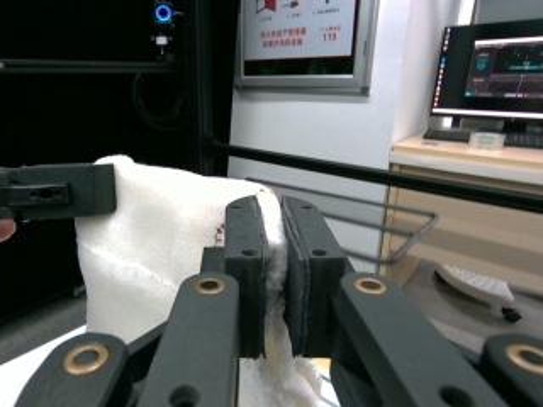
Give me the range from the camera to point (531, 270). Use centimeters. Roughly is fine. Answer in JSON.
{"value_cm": 126}
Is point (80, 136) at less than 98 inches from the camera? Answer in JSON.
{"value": true}
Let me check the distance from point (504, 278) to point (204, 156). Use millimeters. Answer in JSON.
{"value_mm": 1170}
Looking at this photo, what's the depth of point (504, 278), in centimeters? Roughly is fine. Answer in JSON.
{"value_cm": 131}
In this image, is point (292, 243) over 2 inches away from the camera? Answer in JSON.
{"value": true}
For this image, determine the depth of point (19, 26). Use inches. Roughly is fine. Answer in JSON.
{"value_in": 40}
